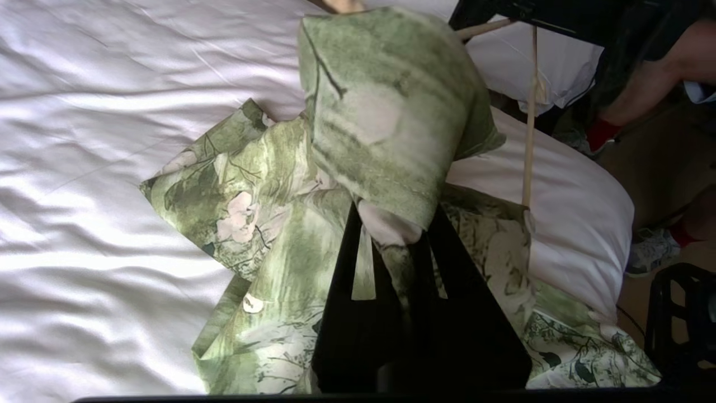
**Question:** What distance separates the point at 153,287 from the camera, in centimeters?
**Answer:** Maybe 30.0 centimeters.

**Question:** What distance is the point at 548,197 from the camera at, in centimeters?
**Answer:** The depth is 42.8 centimeters.

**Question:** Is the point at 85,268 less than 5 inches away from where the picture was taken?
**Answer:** no

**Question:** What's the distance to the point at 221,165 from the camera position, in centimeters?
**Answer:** Approximately 31.6 centimeters.

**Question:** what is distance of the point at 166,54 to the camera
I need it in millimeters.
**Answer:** Maybe 416 millimeters.

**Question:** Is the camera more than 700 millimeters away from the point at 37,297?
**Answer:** no

